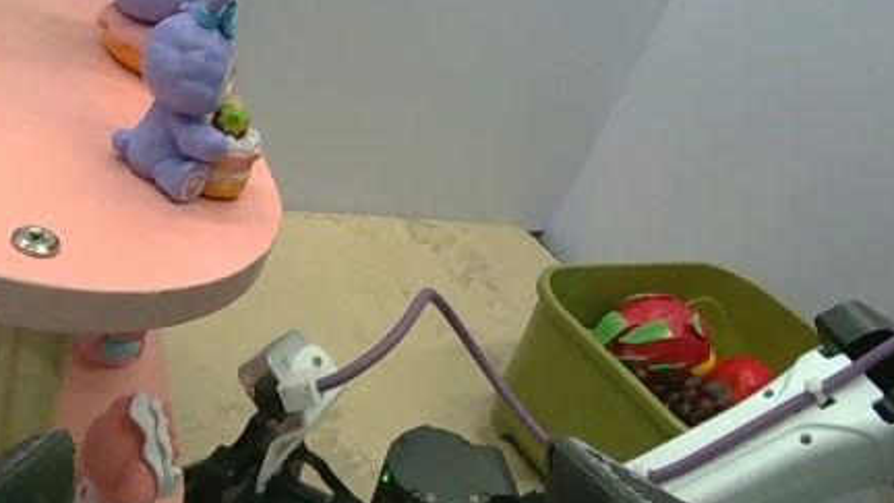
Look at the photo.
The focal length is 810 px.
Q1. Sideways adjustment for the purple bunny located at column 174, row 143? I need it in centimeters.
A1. Left 5.0 centimeters

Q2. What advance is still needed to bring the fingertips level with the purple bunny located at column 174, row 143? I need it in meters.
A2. 0.143 meters

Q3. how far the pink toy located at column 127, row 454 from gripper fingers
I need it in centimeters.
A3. 19.9 centimeters

